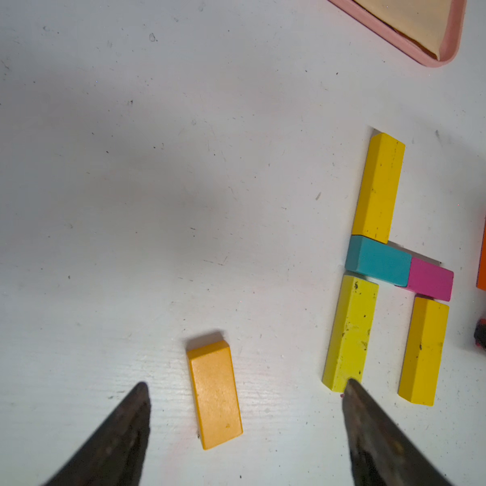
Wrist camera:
The amber block at (214, 395): how wide? (Unit: centimeters) Return JSON.
=> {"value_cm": 2.9}
